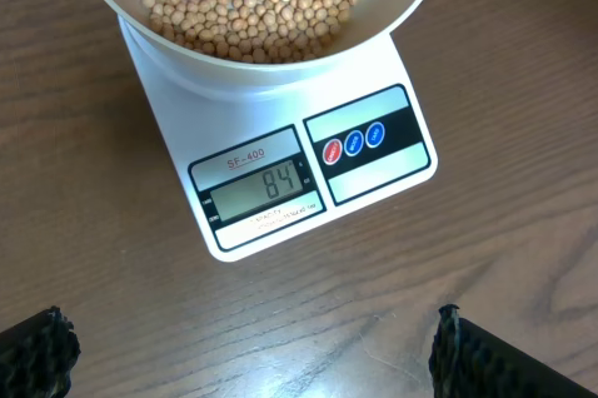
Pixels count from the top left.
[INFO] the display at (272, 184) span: 5.1cm
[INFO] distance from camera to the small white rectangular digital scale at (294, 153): 24.5cm
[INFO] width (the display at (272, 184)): 1.9cm
